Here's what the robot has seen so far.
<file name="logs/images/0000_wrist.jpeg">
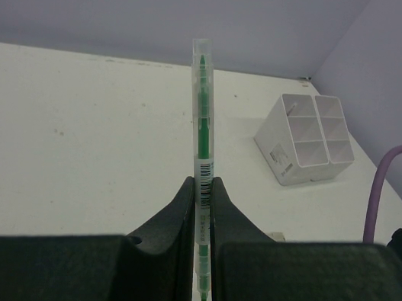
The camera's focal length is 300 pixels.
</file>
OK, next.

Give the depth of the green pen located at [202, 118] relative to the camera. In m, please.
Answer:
0.132 meters.
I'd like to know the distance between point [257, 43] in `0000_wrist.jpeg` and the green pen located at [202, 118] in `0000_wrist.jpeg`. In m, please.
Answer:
0.803 meters.
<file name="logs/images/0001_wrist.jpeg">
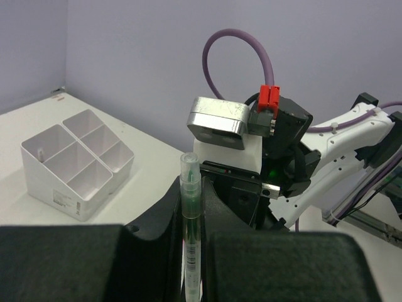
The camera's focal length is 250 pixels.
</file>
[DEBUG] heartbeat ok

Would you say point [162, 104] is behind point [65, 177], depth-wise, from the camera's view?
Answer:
Yes.
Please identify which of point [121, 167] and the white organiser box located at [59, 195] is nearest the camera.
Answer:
The white organiser box located at [59, 195].
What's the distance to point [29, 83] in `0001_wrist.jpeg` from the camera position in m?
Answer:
0.749 meters.
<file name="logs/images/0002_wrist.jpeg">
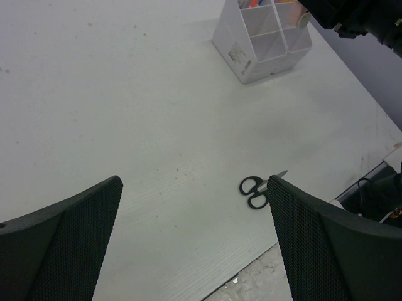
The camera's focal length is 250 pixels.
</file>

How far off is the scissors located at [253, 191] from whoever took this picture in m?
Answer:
0.437 meters.
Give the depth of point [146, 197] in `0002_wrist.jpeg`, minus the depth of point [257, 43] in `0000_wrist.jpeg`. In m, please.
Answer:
-0.481 meters.
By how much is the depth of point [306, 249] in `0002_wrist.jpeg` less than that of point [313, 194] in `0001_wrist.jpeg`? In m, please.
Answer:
0.374 meters.
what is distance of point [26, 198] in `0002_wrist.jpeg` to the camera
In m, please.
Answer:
0.329 meters.
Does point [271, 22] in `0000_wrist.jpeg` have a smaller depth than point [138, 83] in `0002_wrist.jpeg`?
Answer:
No.
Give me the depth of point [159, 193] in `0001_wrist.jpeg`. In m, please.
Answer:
0.643 meters.
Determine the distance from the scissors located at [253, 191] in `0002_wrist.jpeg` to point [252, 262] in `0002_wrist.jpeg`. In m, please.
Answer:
0.118 meters.
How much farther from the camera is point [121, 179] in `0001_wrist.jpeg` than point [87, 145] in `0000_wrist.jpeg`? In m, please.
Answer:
0.091 meters.
